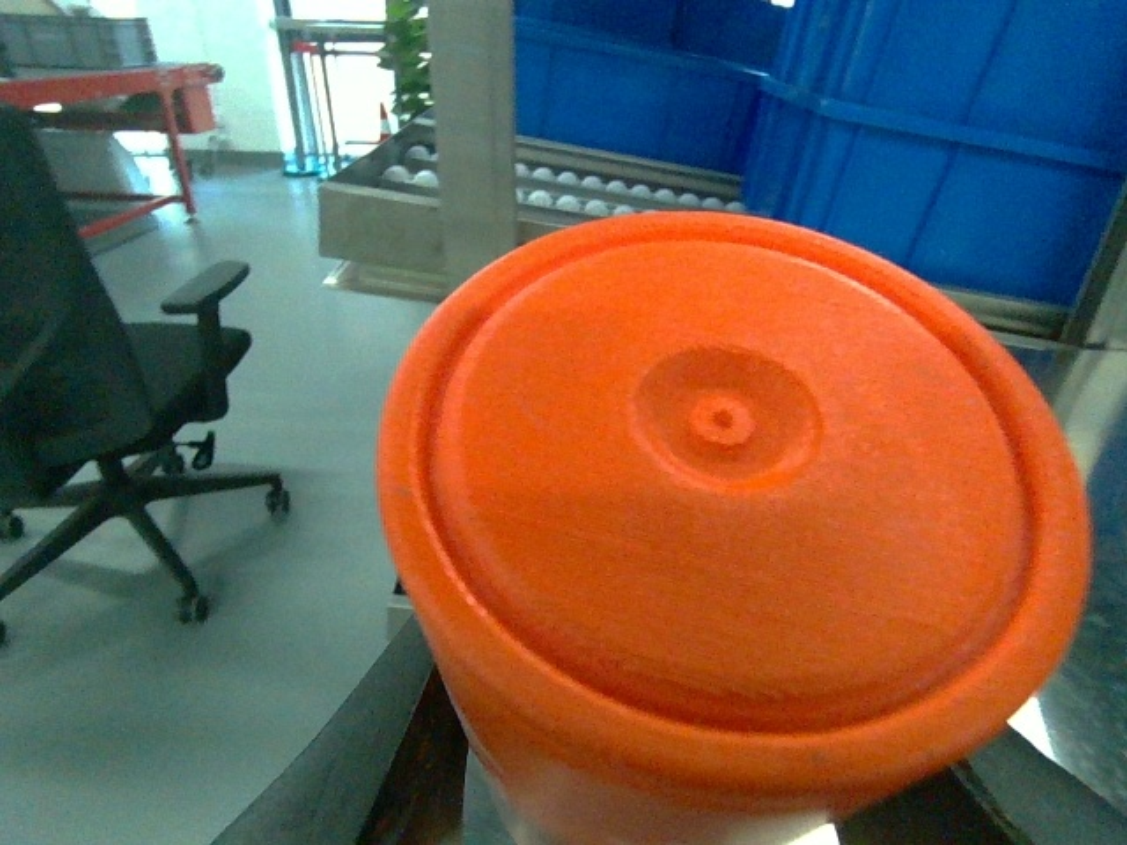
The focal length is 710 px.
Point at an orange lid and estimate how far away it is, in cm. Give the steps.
Position in the image: (722, 495)
Endpoints: (604, 221), (863, 807)
Span in the image = √((863 - 604)² + (807 - 221)²) = 641 px
Actual span ≈ 5.6 cm
Distance from the camera = focal length · actual span / span in the image = 710 · 5.6 / 641 = 6.2 cm
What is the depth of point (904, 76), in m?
0.662
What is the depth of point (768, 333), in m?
0.064
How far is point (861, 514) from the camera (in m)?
0.061
